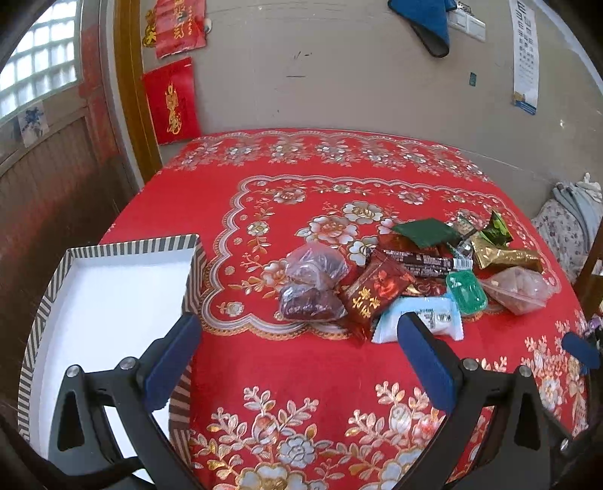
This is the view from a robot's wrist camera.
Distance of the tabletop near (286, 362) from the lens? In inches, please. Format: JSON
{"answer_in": 6.7}
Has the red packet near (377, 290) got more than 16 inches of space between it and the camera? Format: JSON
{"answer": false}
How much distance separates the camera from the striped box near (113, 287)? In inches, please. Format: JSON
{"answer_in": 8.2}
